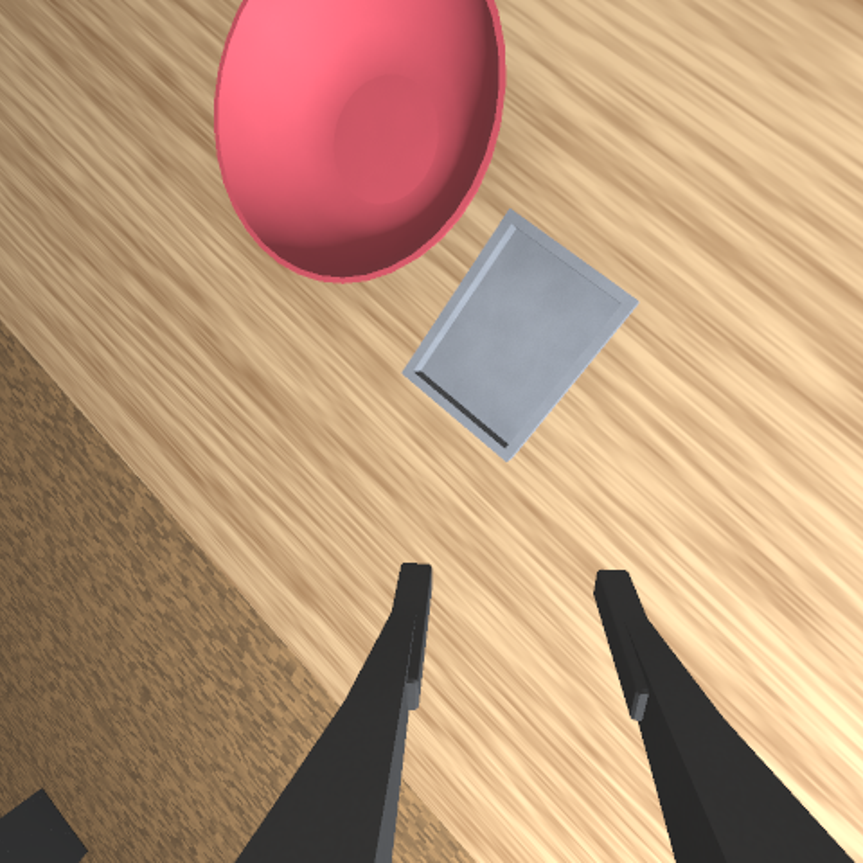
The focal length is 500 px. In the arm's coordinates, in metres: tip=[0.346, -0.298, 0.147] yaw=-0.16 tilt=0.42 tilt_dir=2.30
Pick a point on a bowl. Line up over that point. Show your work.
Bowl: at (356, 126)
Going straight down, the gripper lands at: (591, 441)
Error right in the image ~ -0.139 m
Error up in the image ~ 0.169 m
Image right, in the arm's axes = (cos(yaw), sin(yaw)) = (cos(-0.16), sin(-0.16)) = (0.987, -0.159)
Image up, in the arm's axes = (-sin(yaw), cos(yaw)) = (0.159, 0.987)
Move = error right * image right + error up * image up = -0.139 * (0.987, -0.159) + 0.169 * (0.159, 0.987) = (-0.110, 0.189) m
Goal = tip + move = (0.346, -0.298) + (-0.110, 0.189) = (0.236, -0.109) m
Length of the move = sqrt((-0.110)**2 + 0.189**2) = 0.219 m
Lined up already (within 0.02 m)? 0.219 >= 0.02, so no
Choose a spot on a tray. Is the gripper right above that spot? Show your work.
Tray: at (516, 335)
Going straight down, the gripper lands at: (591, 441)
Error right in the image ~ -0.042 m
Error up in the image ~ 0.055 m
Image right, in the arm's axes = (cos(yaw), sin(yaw)) = (cos(-0.16), sin(-0.16)) = (0.987, -0.159)
Image up, in the arm's axes = (-sin(yaw), cos(yaw)) = (0.159, 0.987)
Move = error right * image right + error up * image up = -0.042 * (0.987, -0.159) + 0.055 * (0.159, 0.987) = (-0.033, 0.061) m
Goal = tip + move = (0.346, -0.298) + (-0.033, 0.061) = (0.313, -0.237) m
Length of the move = sqrt((-0.033)**2 + 0.061**2) = 0.069 m
Lined up (within 0.02 m)? 0.069 >= 0.02, so no
